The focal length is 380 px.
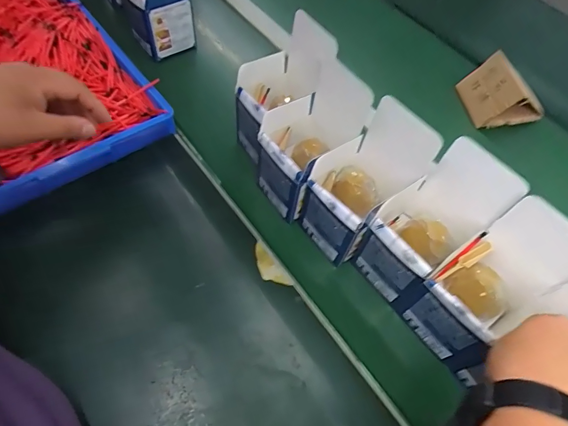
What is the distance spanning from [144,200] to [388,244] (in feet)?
1.09

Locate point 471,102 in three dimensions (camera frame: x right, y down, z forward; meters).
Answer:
(0.324, -0.191, 0.651)

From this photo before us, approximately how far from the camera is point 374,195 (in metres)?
0.44

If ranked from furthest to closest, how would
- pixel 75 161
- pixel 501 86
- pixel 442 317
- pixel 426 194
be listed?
pixel 501 86, pixel 75 161, pixel 426 194, pixel 442 317

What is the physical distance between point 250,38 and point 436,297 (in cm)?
62.9

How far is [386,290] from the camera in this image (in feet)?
1.48

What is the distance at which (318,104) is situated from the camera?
19.01 inches

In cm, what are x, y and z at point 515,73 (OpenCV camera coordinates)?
(37.1, -22.3, 60.6)

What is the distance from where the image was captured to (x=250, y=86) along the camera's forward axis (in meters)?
0.52

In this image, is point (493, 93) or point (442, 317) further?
point (493, 93)

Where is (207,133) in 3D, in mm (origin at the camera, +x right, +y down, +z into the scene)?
(-135, -142, 669)

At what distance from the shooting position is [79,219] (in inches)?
19.66

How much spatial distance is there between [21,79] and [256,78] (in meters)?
0.27

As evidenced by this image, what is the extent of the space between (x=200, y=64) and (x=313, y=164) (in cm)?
35.1

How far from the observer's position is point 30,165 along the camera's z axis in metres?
0.48

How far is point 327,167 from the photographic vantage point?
43.7cm

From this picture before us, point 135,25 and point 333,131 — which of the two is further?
point 135,25

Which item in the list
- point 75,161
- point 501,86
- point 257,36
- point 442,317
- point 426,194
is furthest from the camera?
point 257,36

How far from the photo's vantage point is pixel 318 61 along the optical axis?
0.46 m

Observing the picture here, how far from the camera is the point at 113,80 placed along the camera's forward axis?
0.54 metres

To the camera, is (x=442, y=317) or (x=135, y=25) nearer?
(x=442, y=317)

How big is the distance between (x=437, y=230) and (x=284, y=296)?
0.624 ft

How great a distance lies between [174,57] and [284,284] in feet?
1.42
